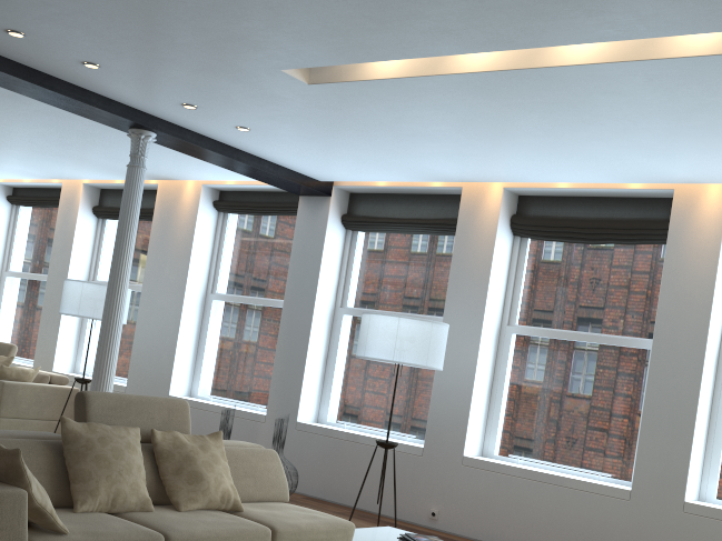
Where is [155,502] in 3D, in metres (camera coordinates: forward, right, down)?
(5.12, -1.09, 1.23)

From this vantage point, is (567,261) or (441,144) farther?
(567,261)

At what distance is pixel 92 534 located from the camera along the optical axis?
4188mm

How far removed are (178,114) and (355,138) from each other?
4.51 ft

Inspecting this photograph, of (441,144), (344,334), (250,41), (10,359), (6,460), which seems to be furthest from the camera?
(10,359)

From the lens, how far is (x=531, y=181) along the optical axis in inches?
324

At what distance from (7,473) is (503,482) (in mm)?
5115

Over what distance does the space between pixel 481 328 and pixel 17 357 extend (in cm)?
688

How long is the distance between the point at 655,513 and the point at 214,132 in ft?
14.9

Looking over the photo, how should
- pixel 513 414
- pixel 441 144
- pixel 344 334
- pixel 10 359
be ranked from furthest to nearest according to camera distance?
pixel 10 359 → pixel 344 334 → pixel 513 414 → pixel 441 144

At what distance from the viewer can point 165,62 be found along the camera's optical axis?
20.4 ft

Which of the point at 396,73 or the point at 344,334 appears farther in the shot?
the point at 344,334

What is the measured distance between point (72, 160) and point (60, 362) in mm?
2761

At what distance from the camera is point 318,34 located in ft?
17.5

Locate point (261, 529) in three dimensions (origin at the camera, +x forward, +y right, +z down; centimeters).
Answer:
(507, -52, 135)

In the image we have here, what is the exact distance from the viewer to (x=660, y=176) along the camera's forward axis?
7.42m

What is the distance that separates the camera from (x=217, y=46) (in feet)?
18.9

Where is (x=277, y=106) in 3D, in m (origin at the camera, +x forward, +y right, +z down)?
(6.92, -0.58, -1.14)

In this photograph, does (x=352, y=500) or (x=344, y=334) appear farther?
(x=344, y=334)

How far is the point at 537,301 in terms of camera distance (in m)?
8.67

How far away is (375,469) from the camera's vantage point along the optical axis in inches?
349

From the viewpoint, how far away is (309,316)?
377 inches

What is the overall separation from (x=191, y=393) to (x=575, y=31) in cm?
707
